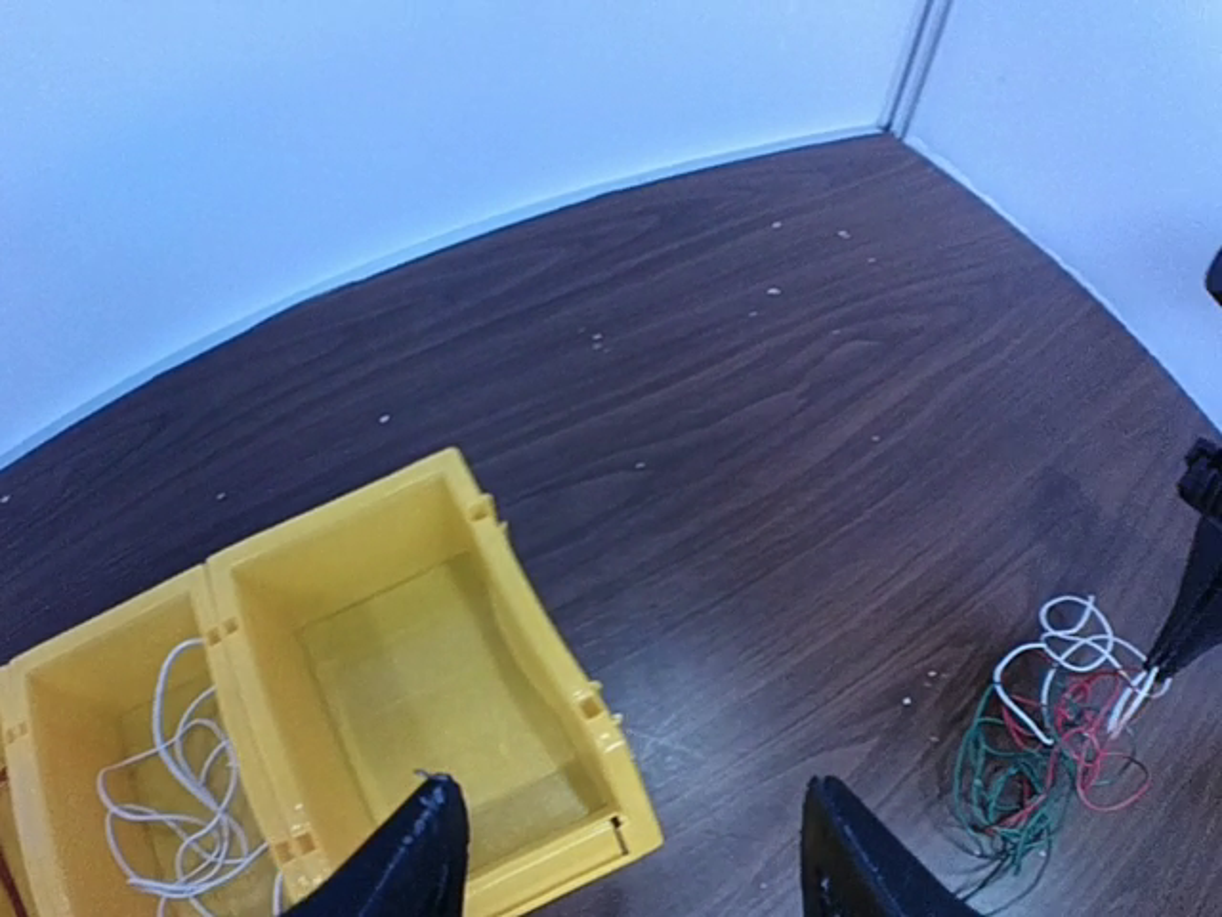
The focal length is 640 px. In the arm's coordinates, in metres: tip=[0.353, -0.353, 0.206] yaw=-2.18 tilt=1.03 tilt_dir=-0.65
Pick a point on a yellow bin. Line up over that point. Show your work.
Yellow bin: at (388, 639)
Spot straight below the gripper: (607, 844)
Gap right in the picture ≈ -0.108 m
Gap up in the picture ≈ 0.092 m
Picture right, in the arm's axes = (cos(yaw), sin(yaw)) = (cos(-2.18), sin(-2.18)) = (-0.572, -0.820)
Picture up, in the arm's axes = (-sin(yaw), cos(yaw)) = (0.820, -0.572)
Move = gap right × picture right + gap up × picture up = -0.108 × (-0.572, -0.820) + 0.092 × (0.820, -0.572) = (0.137, 0.036) m
Goal = tip + move = (0.353, -0.353) + (0.137, 0.036) = (0.490, -0.317) m
Length of the move = √(0.137² + 0.036²) = 0.142 m
Already lined up (within 0.02 m)? 0.142 ≥ 0.02, so no
